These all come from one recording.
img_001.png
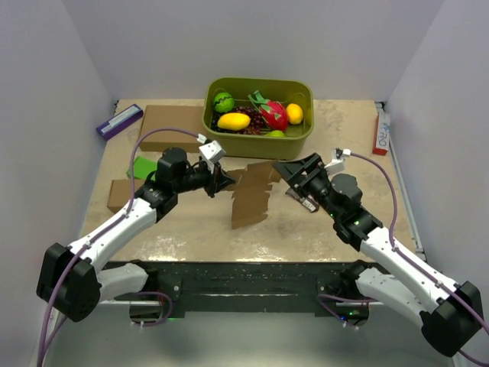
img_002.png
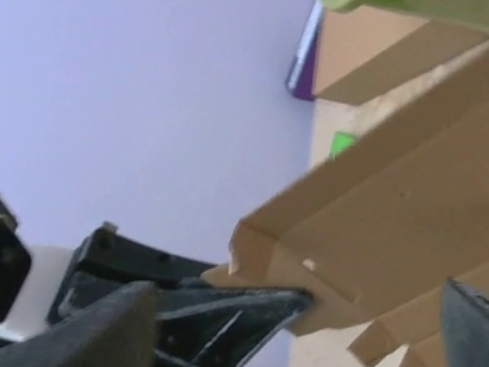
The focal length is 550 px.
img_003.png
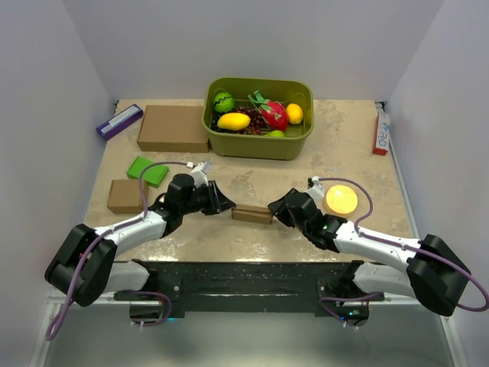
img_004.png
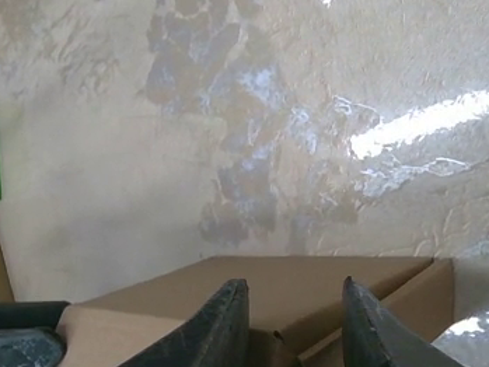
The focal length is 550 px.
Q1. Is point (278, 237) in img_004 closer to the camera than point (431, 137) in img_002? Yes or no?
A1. no

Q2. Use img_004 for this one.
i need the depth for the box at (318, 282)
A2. 18.2cm

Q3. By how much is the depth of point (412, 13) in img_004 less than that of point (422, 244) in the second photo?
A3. 3.1cm

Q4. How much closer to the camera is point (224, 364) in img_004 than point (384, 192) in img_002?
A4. 10.9cm

